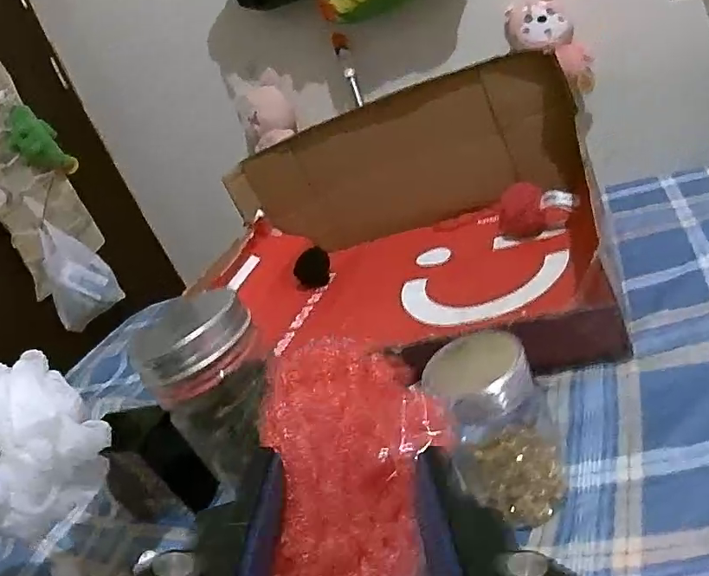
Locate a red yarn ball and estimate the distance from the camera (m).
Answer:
(524, 208), 0.417 m

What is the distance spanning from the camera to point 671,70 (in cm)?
103.8

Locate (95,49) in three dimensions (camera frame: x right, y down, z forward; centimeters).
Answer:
(-84.9, -80.6, 150.1)

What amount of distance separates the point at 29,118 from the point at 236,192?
119.3 centimetres

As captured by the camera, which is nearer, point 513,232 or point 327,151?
point 513,232

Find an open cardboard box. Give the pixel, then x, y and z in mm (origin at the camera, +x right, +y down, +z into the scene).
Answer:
(420, 156), at (64, -129, 508)

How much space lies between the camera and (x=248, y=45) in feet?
4.46

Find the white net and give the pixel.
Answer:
(30,442)

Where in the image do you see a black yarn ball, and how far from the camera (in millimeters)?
(313,268), 521 millimeters

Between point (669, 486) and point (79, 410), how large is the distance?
271 mm

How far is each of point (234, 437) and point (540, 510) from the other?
134 mm

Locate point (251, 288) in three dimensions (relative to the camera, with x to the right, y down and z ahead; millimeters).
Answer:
(-103, -1, 527)

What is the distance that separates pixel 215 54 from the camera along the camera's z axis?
1403mm

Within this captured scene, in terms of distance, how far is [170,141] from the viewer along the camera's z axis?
1611 millimetres

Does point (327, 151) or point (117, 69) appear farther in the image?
point (117, 69)

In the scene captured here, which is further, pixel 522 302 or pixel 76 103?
pixel 76 103

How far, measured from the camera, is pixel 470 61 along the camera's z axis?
1.21 metres

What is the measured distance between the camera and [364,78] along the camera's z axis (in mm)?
1318

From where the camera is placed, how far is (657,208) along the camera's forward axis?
0.38 meters

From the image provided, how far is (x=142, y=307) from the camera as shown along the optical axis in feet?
5.62

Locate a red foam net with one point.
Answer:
(342, 494)

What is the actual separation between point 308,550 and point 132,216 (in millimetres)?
1843
